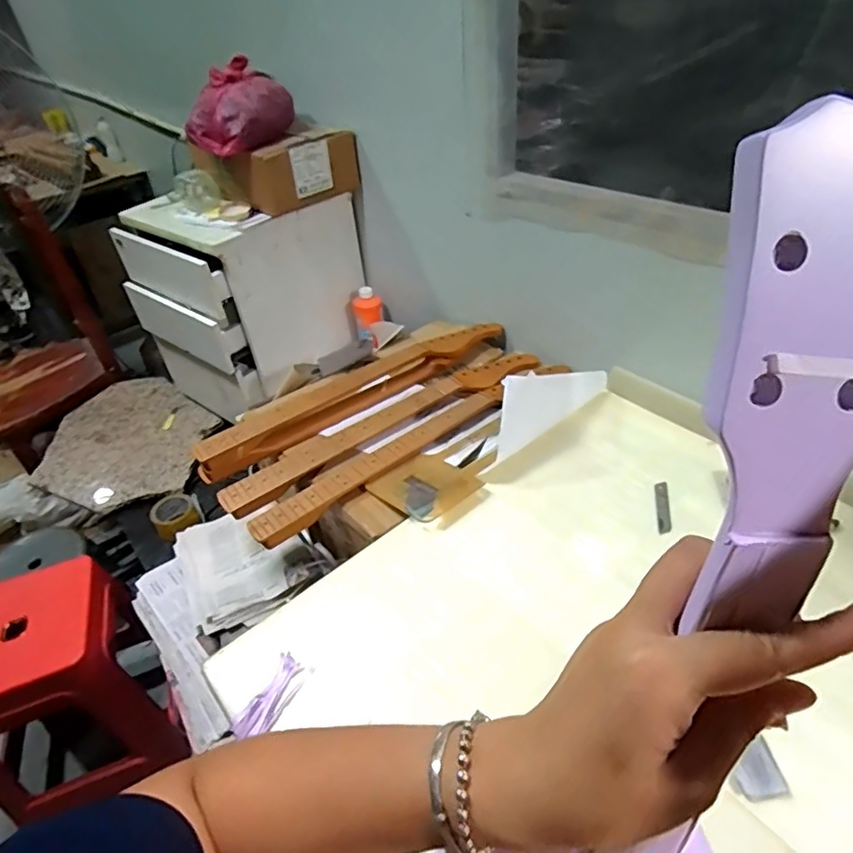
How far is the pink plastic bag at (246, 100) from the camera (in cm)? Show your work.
Edges: (245, 56), (199, 149)
Actual span ≈ 21.0 cm
Span in the image = √((245 - 199)² + (149 - 56)²) = 104 px
Focal length ≈ 560 px
Distance = focal length · actual span / span in the image = 560 · 21.0 / 104 = 113.1 cm
